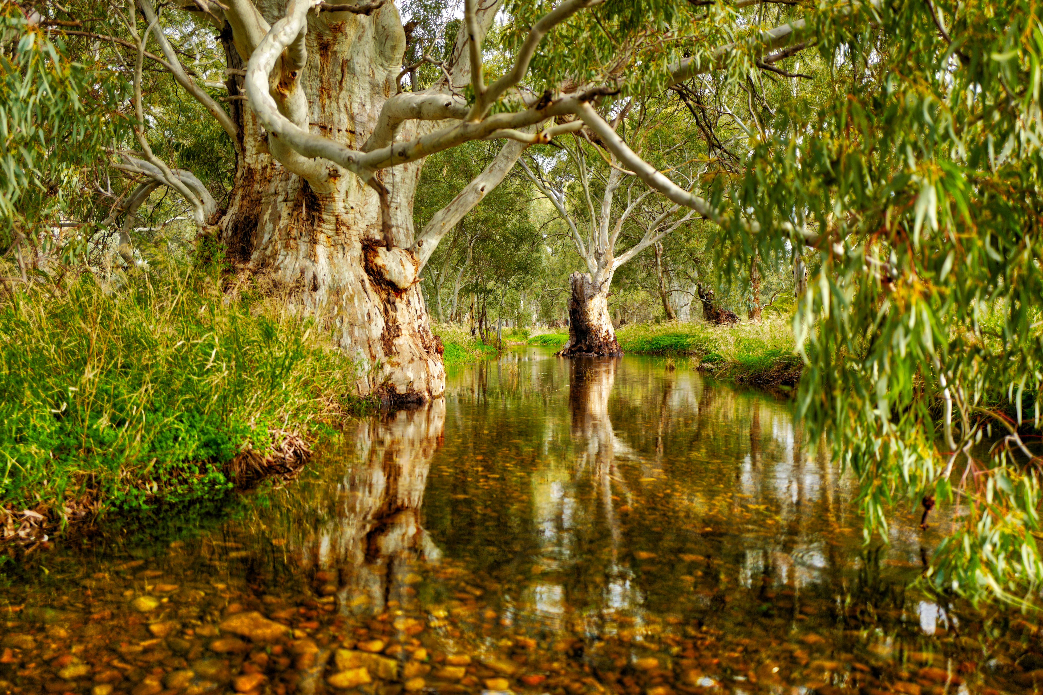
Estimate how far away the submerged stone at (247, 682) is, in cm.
226.4
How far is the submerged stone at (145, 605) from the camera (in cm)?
279.9
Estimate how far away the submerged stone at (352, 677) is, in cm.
230.9
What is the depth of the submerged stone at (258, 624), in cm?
262.9
